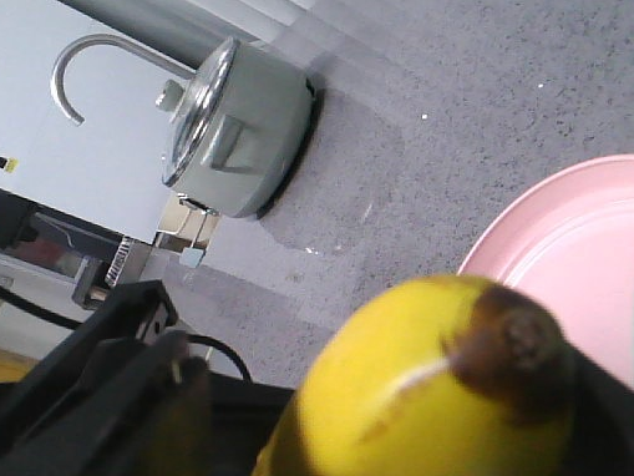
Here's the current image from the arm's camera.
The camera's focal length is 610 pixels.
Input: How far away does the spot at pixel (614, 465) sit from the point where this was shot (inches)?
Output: 3.6in
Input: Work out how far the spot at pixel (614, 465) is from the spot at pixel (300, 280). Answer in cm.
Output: 58.2cm
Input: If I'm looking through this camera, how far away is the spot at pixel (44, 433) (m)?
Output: 0.083m
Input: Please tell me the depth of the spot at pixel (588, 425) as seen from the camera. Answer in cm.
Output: 9.9cm
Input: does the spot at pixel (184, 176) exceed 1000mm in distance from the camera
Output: No
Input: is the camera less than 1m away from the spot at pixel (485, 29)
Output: Yes
